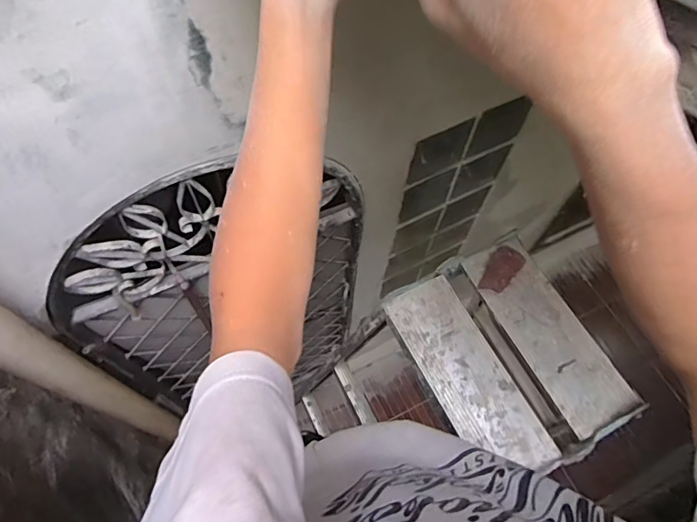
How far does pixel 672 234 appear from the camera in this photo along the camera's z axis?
23.8 cm

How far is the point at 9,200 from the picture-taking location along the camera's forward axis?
0.679m

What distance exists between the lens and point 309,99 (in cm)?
32.1

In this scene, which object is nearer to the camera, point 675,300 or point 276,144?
point 675,300

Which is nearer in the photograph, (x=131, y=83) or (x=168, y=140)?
(x=131, y=83)

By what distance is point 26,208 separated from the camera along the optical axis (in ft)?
2.312

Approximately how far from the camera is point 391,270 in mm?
1836

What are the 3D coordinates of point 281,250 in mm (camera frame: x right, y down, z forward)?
(-46, -7, 321)

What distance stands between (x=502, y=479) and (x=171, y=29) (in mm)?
632

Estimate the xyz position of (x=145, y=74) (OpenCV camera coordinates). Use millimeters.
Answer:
(-271, -249, 628)

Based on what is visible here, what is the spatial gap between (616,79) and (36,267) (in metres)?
0.901

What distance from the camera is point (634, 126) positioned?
200mm

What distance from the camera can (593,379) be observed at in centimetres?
64.1

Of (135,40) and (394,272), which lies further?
(394,272)

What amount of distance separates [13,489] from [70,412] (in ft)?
1.027

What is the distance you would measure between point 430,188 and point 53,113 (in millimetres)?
963

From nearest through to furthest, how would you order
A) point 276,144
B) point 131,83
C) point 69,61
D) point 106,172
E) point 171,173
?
point 276,144
point 69,61
point 131,83
point 106,172
point 171,173

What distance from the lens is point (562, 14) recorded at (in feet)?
0.565

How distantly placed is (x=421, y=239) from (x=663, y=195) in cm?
144.2

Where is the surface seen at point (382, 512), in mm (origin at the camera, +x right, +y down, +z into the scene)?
(24, 178, 333)

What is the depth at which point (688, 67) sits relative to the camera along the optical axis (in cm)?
22.7

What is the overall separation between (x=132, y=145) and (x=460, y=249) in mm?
1366

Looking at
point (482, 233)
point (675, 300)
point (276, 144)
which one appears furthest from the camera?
point (482, 233)
